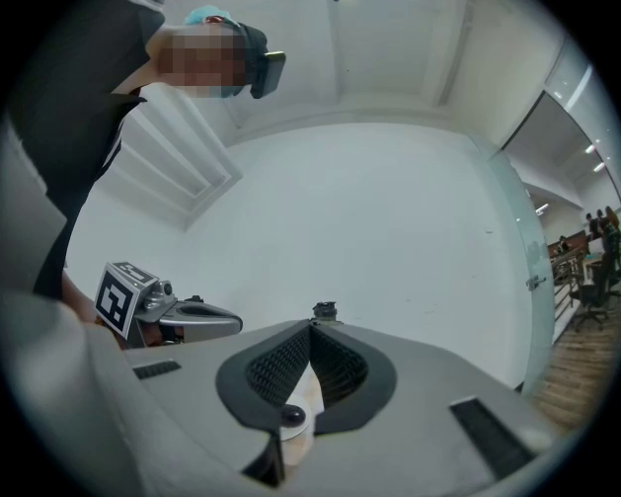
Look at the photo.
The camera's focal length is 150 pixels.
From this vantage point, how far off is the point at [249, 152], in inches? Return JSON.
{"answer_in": 45.7}
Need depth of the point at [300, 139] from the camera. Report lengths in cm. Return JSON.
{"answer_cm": 109.8}
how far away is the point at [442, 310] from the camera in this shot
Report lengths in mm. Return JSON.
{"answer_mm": 617}
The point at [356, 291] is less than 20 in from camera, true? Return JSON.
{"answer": false}
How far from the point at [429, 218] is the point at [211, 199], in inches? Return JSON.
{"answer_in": 63.3}
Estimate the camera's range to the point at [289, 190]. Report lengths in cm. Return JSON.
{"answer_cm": 95.7}
